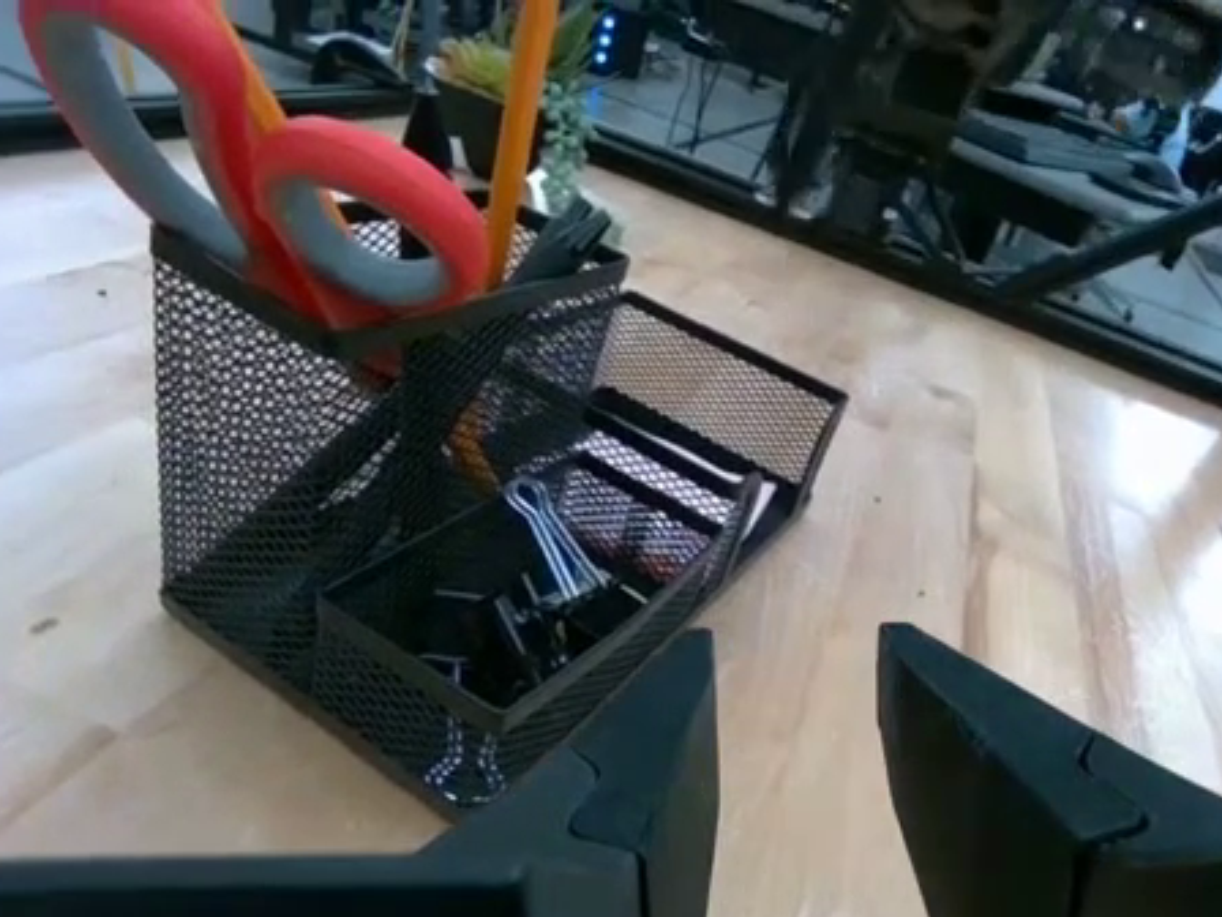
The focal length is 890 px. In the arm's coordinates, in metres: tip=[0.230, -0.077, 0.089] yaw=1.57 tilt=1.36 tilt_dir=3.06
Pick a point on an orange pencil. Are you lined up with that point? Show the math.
Orange pencil: at (522, 99)
Going straight down, the gripper lands: below the picture
Gap right in the picture: about -0.063 m
Gap up in the picture: about 0.122 m
Picture right, in the arm's axes = (cos(yaw), sin(yaw)) = (cos(1.57), sin(1.57)) = (0.001, 1.000)
Picture up, in the arm's axes = (-sin(yaw), cos(yaw)) = (-1.000, 0.001)
Move = gap right * picture right + gap up * picture up = -0.063 * (0.001, 1.000) + 0.122 * (-1.000, 0.001) = (-0.122, -0.063) m
New position = tip + move = (0.230, -0.077) + (-0.122, -0.063) = (0.108, -0.140) m
Length of the move = sqrt((-0.122)^2 + (-0.063)^2) = 0.137 m
Lined up (within 0.02 m)? 0.137 >= 0.02, so no
